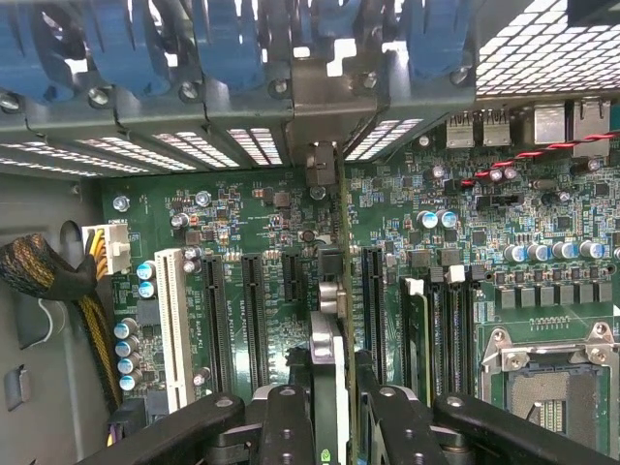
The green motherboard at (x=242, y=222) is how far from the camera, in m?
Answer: 0.197 metres.
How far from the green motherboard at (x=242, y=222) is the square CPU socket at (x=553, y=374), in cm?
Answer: 18.6 centimetres.
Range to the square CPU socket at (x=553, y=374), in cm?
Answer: 20.4 centimetres.
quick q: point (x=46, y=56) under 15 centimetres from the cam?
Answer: Yes.
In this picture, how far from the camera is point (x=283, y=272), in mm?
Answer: 195 millimetres.
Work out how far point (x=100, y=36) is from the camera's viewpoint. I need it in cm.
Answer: 7.0 centimetres.
